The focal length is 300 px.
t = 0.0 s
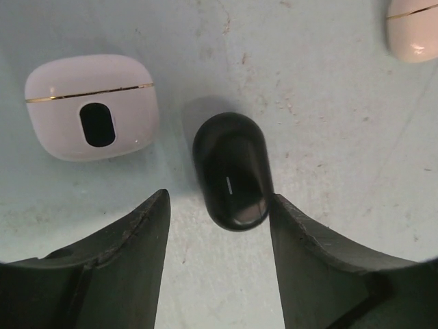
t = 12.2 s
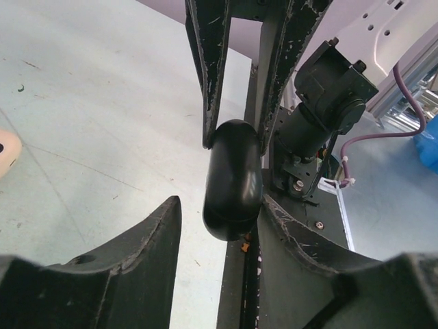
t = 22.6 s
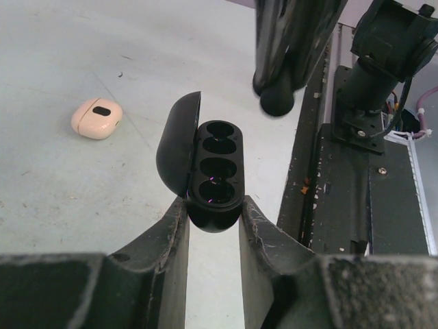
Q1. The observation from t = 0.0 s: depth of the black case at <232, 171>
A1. 15.0cm.

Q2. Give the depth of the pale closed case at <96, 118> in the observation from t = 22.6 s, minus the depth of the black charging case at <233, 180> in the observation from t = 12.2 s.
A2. 18.7cm.

